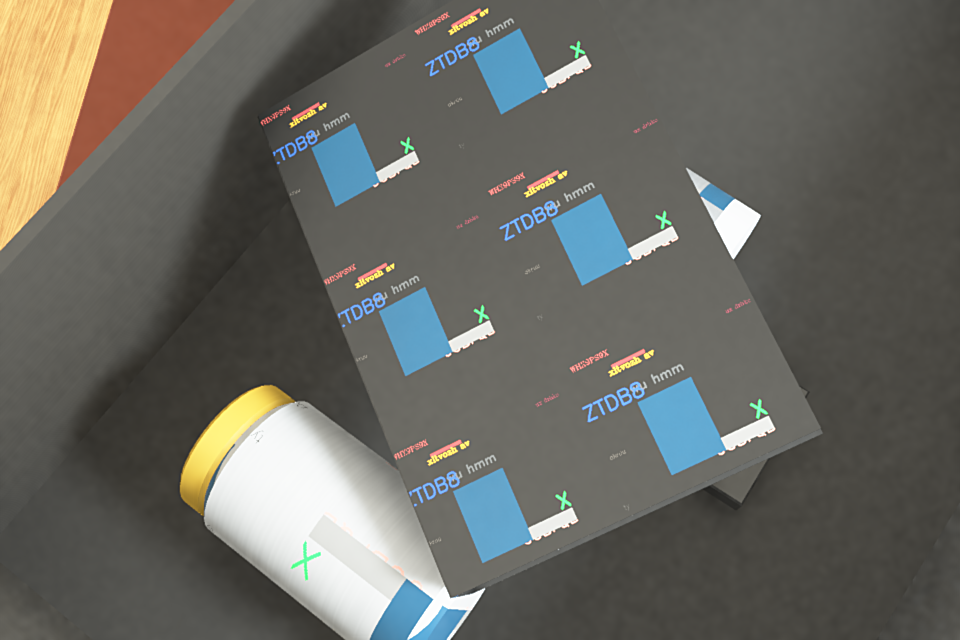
the book at column 528, row 283 depth value (centimeters): 45.8
the jar at column 320, row 519 depth value (centimeters): 48.2
the surface at column 631, row 384 depth value (centimeters): 43.8
